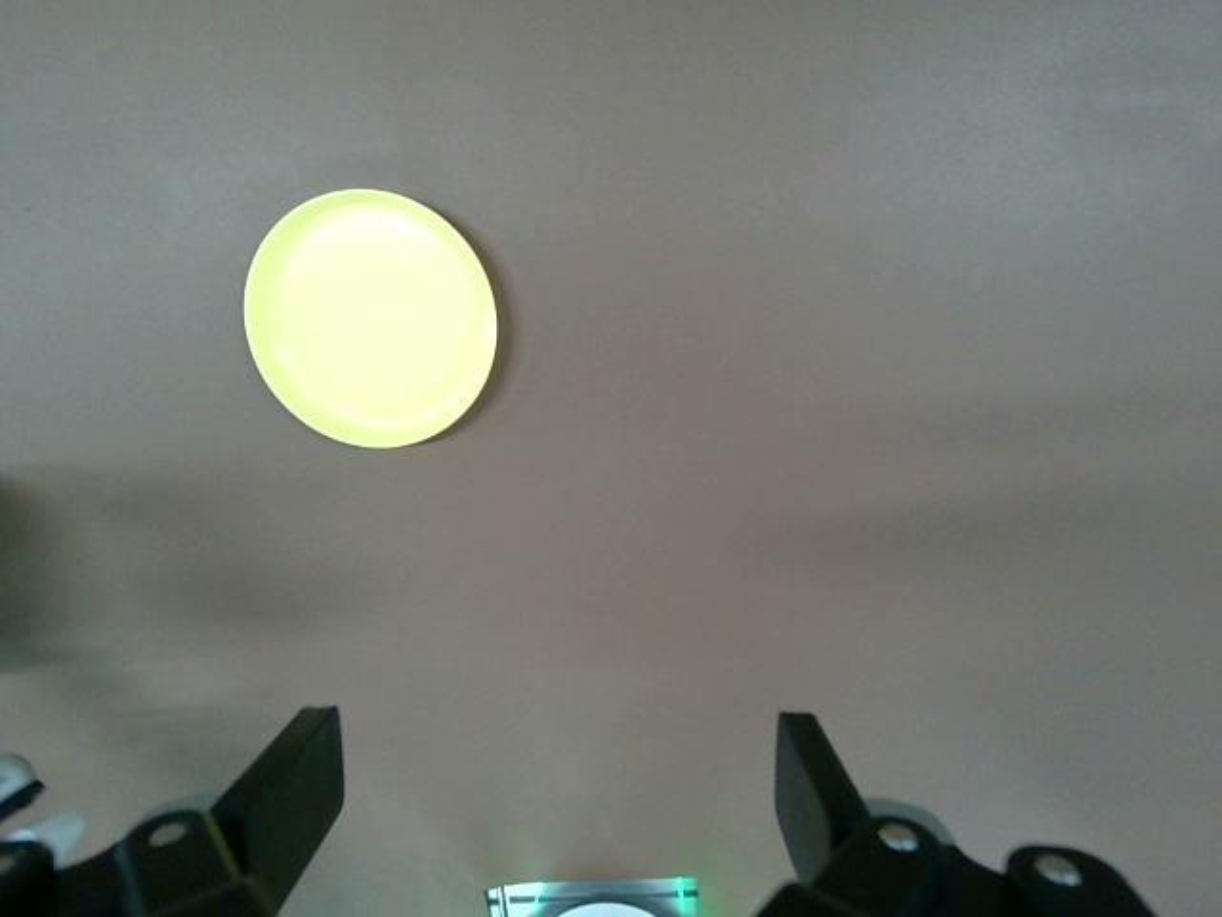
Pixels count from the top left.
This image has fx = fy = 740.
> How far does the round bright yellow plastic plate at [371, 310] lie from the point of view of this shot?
54.2 centimeters from the camera.
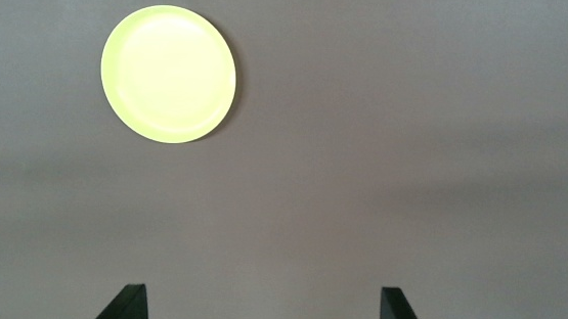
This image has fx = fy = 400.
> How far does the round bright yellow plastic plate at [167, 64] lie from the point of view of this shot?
54.4 centimeters from the camera.
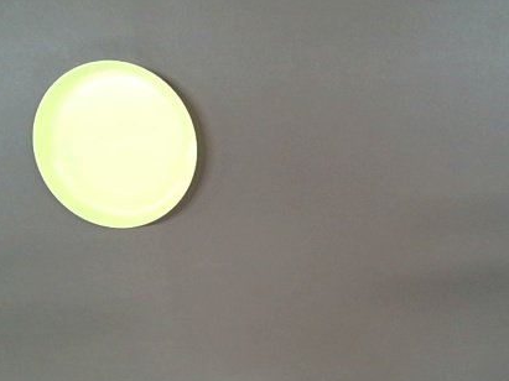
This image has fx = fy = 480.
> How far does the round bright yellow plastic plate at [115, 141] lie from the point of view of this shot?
54.3 centimeters from the camera.
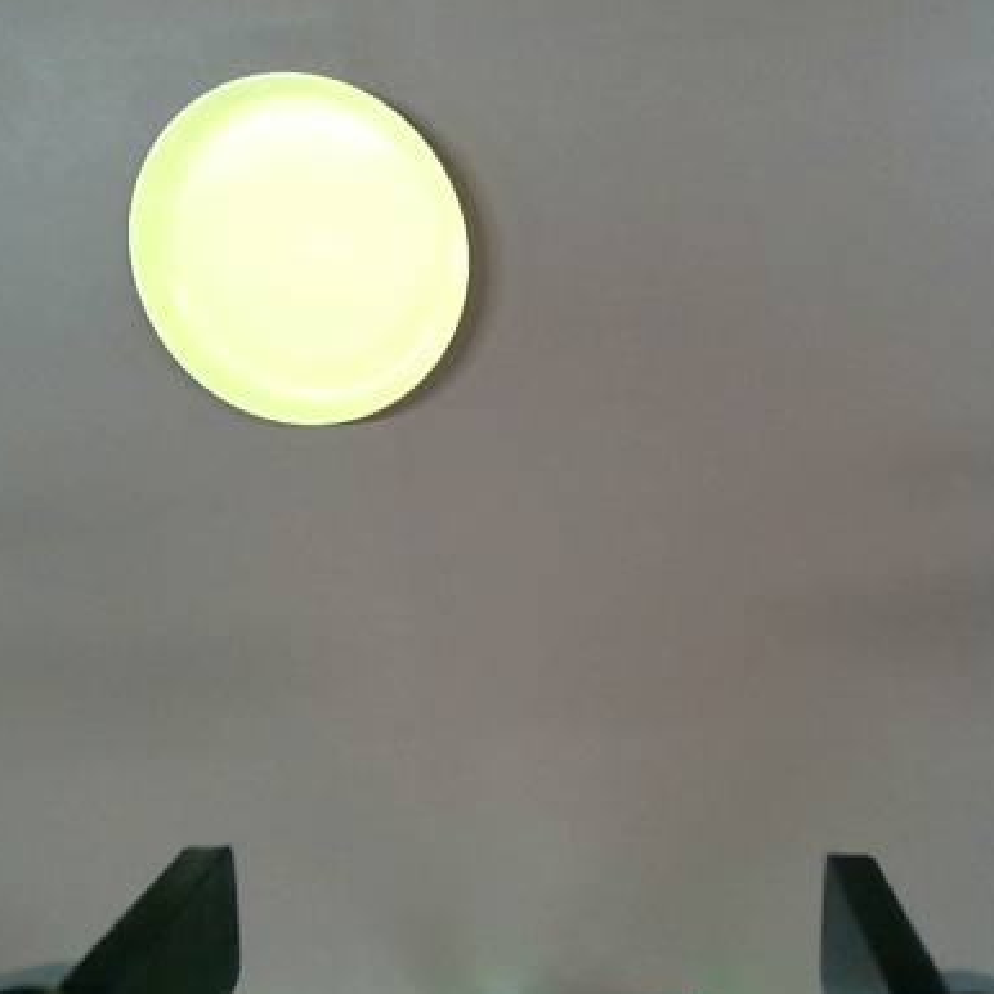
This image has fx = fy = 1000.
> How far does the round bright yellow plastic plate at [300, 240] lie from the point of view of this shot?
54.5 centimeters from the camera.
